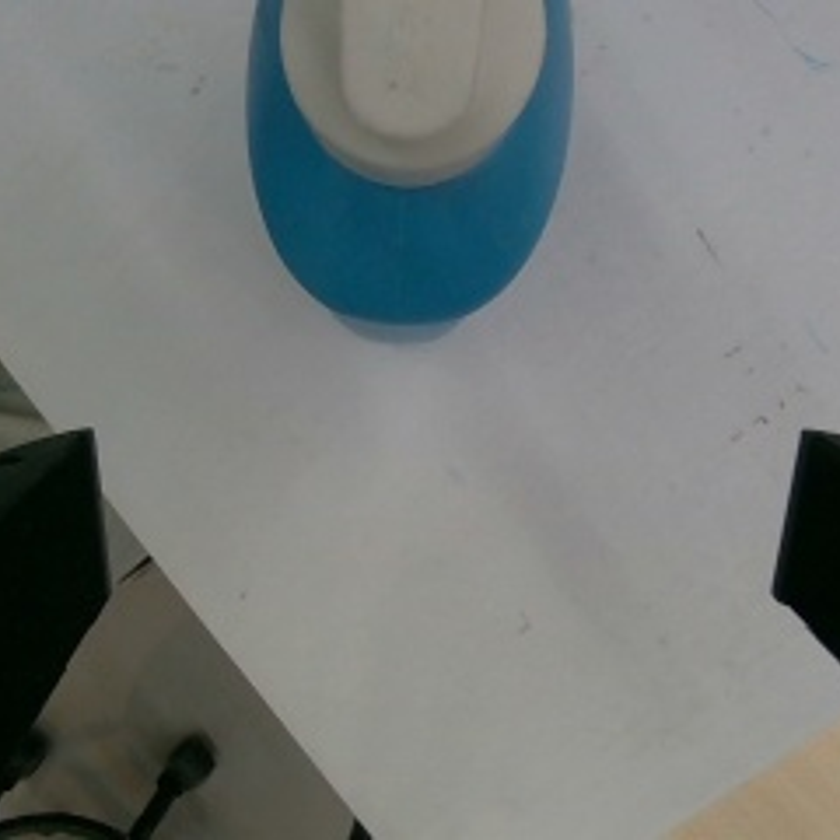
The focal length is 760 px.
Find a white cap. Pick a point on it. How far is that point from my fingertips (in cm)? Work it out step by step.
Where the fingertips would meet: pixel (429, 478), depth ≈ 11.2 cm
White cap: pixel (411, 71), depth ≈ 8.5 cm
Ahead = object depth - fingertip depth = 8.5 - 11.2 = -2.7 cm
Right of the fingertips ≈ -0.4 cm
Down from the fingertips ≈ -4.8 cm
Total distance = √(ahead² + right² + down²) = √((-2.7)² + (-0.4)² + (-4.8)²) = 5.5 cm
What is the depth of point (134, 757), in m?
1.022
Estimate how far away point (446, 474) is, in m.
0.288
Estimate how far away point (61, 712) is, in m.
1.022
